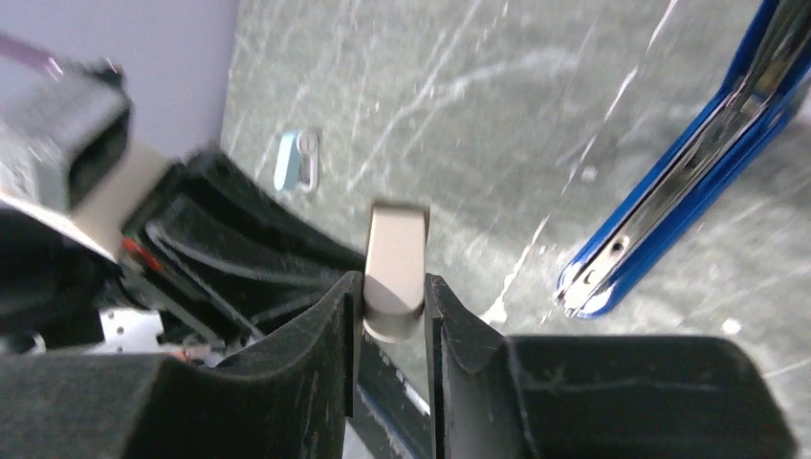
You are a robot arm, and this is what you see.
<question>how wide the beige staple remover is? Give it in cm. Roughly is fine.</question>
<answer>2</answer>
<question>How much length does the beige staple remover have? Give it in cm. Roughly is fine.</question>
<answer>5</answer>
<question>Which one's nearer, the beige staple remover or the blue stapler?</question>
<answer>beige staple remover</answer>
